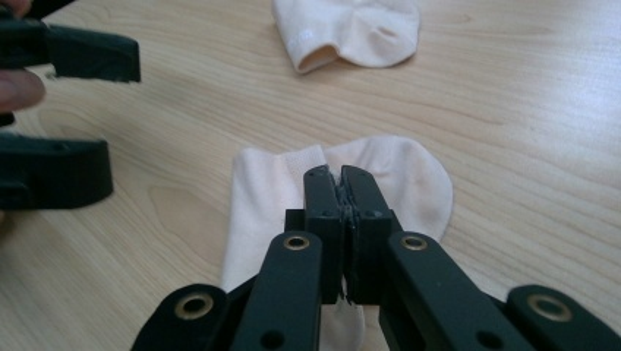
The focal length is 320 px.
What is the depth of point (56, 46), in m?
0.152
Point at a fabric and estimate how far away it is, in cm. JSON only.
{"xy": [363, 31], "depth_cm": 21.2}
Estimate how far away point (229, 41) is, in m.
0.263
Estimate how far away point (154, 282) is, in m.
0.145
